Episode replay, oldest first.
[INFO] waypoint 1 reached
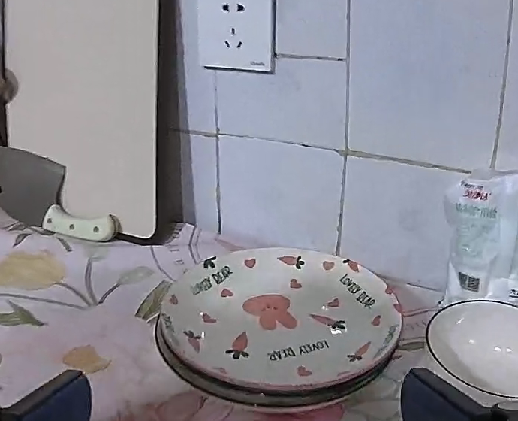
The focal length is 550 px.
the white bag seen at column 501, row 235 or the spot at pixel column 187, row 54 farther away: spot at pixel column 187, row 54
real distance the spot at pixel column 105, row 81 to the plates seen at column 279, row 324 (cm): 35.5
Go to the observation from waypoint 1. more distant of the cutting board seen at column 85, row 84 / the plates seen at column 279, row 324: cutting board
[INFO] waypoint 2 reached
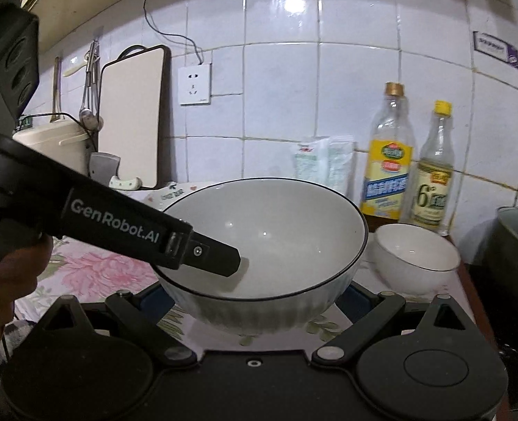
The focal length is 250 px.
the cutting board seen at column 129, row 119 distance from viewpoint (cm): 59.0
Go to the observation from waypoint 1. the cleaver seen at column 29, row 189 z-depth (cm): 72.2
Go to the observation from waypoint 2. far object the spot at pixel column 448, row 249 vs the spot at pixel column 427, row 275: spot at pixel column 448, row 249
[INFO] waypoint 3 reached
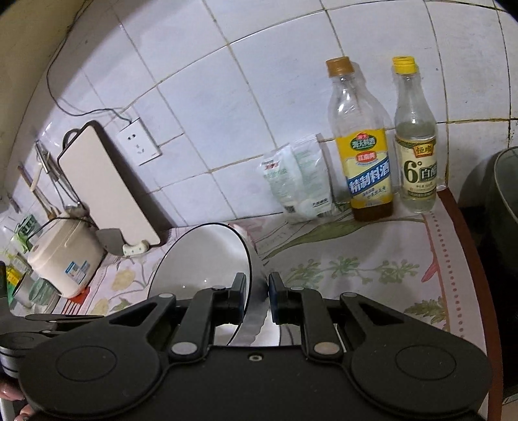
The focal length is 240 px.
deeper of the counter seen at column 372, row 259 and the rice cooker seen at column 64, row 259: rice cooker
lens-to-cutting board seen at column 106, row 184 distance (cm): 53.1
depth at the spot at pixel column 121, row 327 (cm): 6.0
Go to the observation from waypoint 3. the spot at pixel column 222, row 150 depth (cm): 43.7
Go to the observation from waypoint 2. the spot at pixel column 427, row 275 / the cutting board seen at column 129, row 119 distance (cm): 70.3
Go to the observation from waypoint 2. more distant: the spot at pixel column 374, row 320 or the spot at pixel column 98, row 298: spot at pixel column 98, row 298
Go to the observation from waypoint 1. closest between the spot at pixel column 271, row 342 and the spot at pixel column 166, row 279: spot at pixel column 271, row 342
